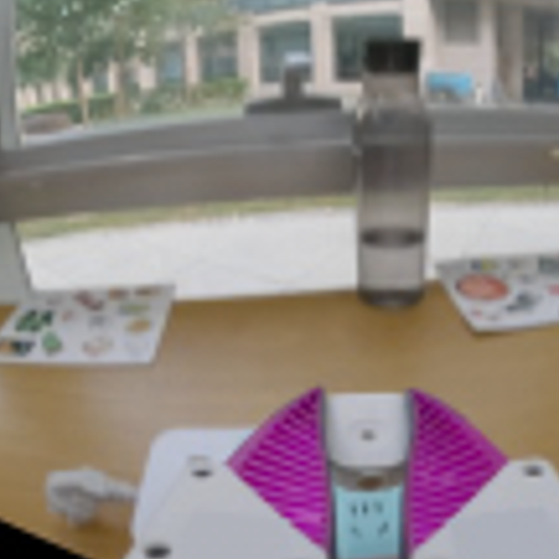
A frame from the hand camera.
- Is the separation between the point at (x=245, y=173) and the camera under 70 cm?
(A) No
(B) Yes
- B
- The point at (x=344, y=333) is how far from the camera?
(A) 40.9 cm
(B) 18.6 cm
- A
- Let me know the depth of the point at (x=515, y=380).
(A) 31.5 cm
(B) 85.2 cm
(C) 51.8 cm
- A
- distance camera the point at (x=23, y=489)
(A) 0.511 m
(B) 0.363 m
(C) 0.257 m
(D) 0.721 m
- C
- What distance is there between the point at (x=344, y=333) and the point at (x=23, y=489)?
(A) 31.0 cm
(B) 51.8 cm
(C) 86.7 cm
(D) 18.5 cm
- A
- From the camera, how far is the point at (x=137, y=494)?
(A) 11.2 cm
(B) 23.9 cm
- B
